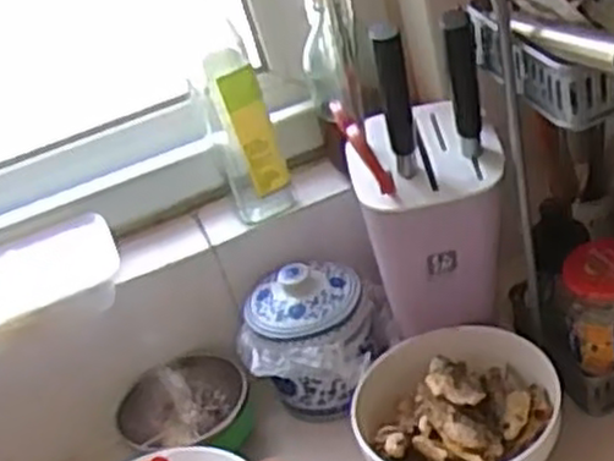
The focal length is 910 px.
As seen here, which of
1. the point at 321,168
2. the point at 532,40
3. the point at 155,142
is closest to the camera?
the point at 532,40

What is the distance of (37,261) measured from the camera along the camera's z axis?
0.879 metres

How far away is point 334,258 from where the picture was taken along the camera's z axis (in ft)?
2.940

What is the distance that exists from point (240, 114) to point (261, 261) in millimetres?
149

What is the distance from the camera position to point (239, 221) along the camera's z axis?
885mm

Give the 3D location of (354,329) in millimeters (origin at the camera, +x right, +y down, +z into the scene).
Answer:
(43, 89, 818)

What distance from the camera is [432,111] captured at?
764 millimetres

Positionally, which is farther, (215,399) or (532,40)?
(215,399)

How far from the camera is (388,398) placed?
0.791m

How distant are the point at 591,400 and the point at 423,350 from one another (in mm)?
155

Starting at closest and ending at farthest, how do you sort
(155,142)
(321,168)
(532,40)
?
(532,40), (321,168), (155,142)

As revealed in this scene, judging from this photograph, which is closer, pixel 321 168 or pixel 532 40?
pixel 532 40

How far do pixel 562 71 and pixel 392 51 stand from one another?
12.4 cm

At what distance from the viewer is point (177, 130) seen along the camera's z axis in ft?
3.413

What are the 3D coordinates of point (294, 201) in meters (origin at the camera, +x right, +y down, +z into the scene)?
(-0.011, -0.027, 0.878)

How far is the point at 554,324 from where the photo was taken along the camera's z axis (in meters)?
0.793

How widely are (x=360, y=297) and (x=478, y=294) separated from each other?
0.357 ft

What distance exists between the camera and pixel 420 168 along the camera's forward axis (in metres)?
0.721

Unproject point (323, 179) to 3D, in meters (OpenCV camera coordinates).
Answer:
(0.017, -0.049, 0.883)

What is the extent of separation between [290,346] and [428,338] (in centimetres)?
12.4

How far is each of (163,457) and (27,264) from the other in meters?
0.234

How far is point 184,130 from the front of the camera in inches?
41.14
